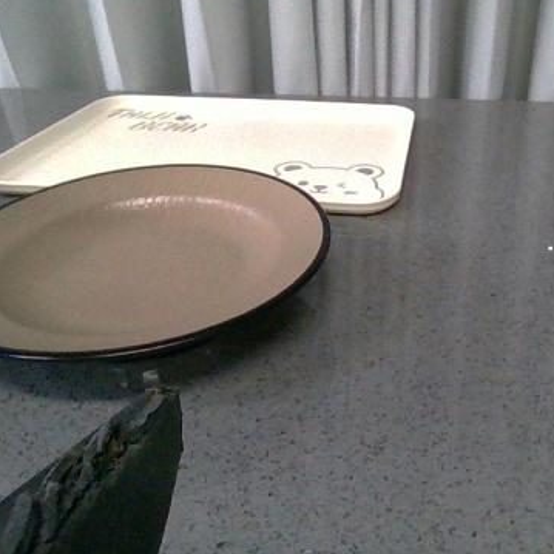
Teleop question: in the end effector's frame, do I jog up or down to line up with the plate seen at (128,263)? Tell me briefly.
It's down in the gripper's frame.

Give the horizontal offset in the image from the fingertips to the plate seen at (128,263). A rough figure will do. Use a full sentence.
Taken left-right from the claw, the plate seen at (128,263) is located 160 millimetres to the left.

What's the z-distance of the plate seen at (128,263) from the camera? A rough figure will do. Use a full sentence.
The camera is separated from the plate seen at (128,263) by 388 millimetres.

